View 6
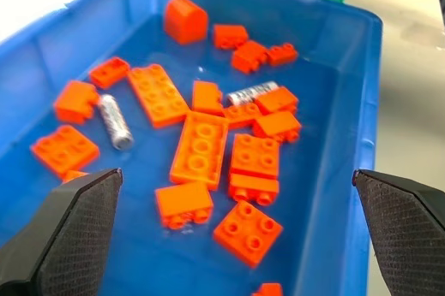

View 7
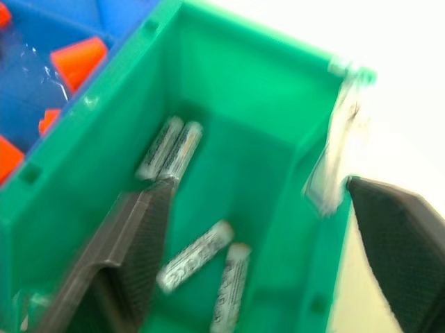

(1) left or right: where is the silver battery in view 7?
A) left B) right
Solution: A
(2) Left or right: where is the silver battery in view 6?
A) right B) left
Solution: B
